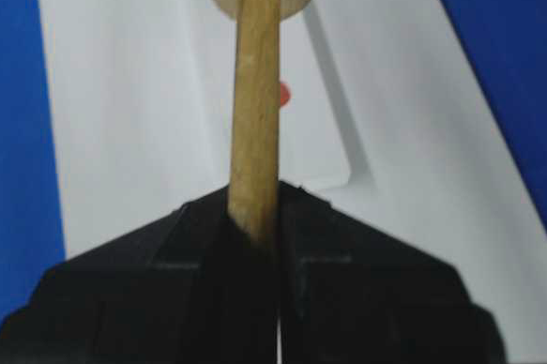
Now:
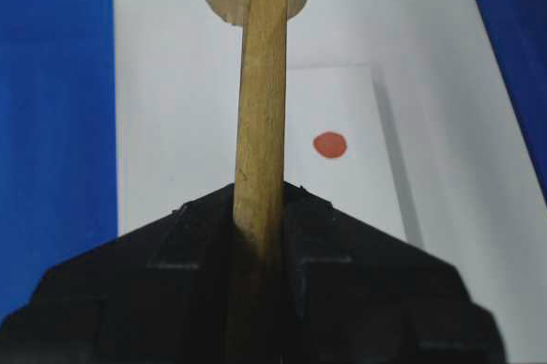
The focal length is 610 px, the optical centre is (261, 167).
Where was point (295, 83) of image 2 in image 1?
out of view
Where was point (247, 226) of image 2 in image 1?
moved
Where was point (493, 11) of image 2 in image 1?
out of view
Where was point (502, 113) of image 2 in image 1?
out of view
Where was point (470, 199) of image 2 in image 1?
out of view
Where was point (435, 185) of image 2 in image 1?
out of view
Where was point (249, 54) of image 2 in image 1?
moved
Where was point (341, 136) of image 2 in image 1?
out of view
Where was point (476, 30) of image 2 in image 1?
out of view
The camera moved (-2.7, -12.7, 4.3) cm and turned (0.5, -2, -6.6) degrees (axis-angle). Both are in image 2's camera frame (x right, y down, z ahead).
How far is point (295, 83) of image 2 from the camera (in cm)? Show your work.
Match in image 1: out of view, so can't triangulate
Depth by eye ≈ 32.5 cm
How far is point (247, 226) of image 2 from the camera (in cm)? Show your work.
Match in image 1: it moved, so can't triangulate
Depth by eye ≈ 12.3 cm
